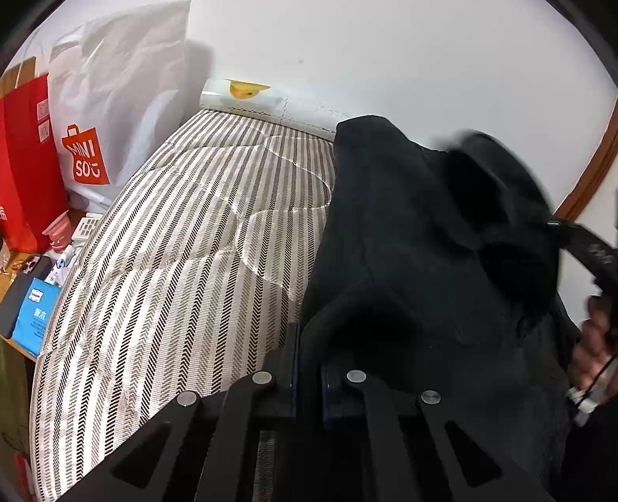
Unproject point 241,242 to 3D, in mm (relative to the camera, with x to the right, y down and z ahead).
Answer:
(-44, -6, 153)

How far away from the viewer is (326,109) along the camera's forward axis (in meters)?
0.31

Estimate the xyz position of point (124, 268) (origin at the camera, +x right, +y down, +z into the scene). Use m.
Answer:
(-0.106, 0.008, 0.110)

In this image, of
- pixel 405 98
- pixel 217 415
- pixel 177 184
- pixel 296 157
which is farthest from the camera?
pixel 405 98

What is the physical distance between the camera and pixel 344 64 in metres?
0.29

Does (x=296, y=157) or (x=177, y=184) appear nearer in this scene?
(x=177, y=184)

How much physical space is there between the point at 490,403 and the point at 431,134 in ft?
1.42

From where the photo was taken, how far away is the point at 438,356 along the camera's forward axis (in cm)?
12.9

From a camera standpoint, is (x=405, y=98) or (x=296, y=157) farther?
(x=405, y=98)

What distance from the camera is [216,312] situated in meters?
0.12

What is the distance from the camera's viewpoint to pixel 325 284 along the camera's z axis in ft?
0.43

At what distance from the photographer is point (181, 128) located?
0.23m

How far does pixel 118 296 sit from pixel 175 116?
0.29 metres

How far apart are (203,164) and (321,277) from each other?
15.0 centimetres

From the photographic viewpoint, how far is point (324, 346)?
4.11 inches

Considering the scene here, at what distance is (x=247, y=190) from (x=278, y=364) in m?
0.14

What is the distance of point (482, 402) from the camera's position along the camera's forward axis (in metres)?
0.11

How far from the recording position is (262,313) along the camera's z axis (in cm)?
12.5

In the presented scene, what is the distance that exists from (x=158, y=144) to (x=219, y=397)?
0.34 meters

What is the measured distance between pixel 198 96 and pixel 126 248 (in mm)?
293

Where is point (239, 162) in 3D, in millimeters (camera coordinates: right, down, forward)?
(-65, -84, 212)

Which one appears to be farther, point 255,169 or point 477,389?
point 255,169

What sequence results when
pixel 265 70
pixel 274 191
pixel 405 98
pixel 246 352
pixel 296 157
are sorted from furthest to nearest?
pixel 405 98, pixel 265 70, pixel 296 157, pixel 274 191, pixel 246 352
